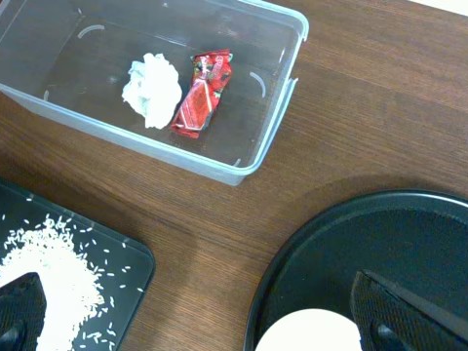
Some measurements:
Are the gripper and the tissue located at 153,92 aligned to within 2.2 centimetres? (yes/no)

no

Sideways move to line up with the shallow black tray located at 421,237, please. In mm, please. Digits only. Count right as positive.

248

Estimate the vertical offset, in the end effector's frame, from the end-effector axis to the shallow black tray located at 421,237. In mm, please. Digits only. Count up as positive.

-144

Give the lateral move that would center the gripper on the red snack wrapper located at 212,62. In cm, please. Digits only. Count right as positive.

1.5

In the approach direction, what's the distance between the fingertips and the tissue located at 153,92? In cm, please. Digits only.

30.7

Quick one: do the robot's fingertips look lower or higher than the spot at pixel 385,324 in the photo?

higher

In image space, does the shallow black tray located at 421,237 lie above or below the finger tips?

above

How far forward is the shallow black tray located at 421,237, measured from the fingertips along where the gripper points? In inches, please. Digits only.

8.5

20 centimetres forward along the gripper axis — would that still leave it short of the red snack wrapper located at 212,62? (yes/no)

yes

